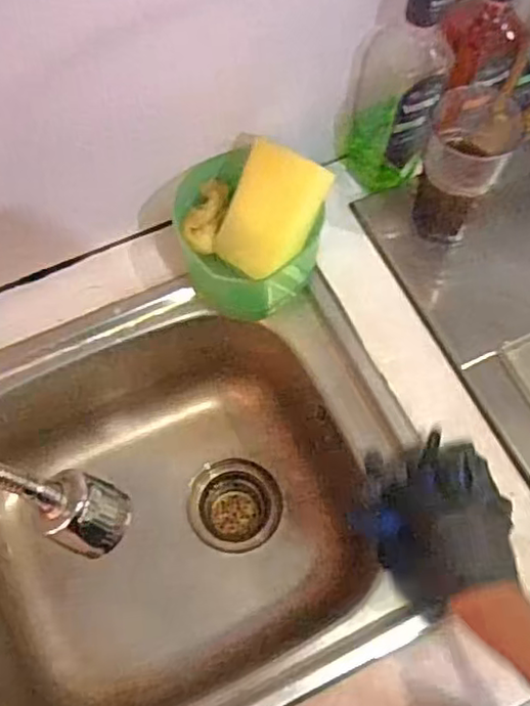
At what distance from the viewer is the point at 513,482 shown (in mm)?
641

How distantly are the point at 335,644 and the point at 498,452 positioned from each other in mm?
246

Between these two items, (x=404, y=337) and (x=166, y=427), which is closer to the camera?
(x=404, y=337)

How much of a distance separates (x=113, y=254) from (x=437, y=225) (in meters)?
0.354

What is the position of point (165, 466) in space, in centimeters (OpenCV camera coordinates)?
(-12.1, 13.9, 80.5)

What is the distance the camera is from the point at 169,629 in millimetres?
751

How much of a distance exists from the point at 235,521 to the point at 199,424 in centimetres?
13.6

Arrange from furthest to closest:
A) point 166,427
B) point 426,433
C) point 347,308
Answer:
point 166,427 > point 347,308 > point 426,433

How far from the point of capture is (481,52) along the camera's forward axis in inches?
27.17

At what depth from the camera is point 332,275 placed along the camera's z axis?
2.441ft

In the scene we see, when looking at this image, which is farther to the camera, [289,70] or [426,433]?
[289,70]

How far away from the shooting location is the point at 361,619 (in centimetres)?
59.2

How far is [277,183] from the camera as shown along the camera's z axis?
0.672 metres

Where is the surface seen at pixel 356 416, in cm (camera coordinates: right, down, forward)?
(9.1, 6.5, 66.4)

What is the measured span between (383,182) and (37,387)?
45.2 cm

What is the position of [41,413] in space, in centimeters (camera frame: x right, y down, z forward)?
(-24.1, 6.7, 72.3)

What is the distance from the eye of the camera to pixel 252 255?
2.251ft

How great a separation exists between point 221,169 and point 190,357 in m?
0.211

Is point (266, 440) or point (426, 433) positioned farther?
point (266, 440)

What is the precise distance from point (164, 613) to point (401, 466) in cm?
34.2

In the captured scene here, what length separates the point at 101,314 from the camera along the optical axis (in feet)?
2.355

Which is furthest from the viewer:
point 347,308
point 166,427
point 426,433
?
point 166,427

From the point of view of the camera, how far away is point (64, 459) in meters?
0.761
